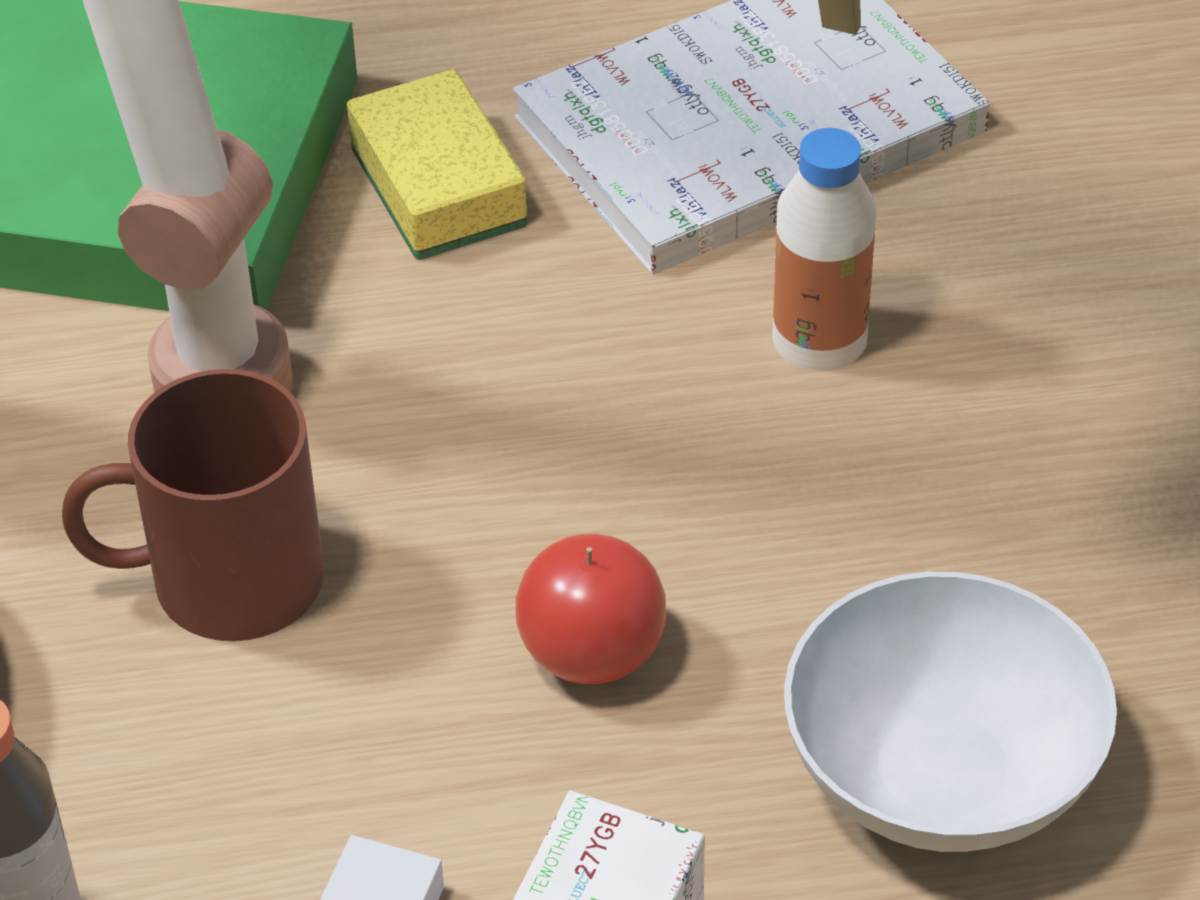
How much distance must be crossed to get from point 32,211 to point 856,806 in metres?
0.57

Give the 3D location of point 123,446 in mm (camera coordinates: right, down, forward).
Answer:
(-242, -2, 1537)

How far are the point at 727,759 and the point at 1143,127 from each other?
498 mm

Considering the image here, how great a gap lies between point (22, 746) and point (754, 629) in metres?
0.37

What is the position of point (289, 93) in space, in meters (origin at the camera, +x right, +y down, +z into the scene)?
(-0.170, -0.195, 1.652)

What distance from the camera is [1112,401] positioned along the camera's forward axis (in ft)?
5.08

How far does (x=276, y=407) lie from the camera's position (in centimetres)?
143.3

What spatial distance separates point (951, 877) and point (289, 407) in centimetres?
37.6

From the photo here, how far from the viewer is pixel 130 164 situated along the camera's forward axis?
161.5 centimetres

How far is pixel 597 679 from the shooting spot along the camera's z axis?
1405 mm

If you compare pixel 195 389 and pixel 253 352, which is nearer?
pixel 195 389

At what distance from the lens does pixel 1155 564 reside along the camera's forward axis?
4.838ft

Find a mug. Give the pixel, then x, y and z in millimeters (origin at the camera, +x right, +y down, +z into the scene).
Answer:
[221, 540], at (-175, 42, 1396)

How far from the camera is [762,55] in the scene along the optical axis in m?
1.70

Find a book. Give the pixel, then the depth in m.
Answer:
(739,117), 1.667 m

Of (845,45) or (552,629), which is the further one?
(845,45)

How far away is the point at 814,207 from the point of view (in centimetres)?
149.2

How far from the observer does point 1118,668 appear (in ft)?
4.70

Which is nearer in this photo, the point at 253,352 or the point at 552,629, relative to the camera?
the point at 552,629
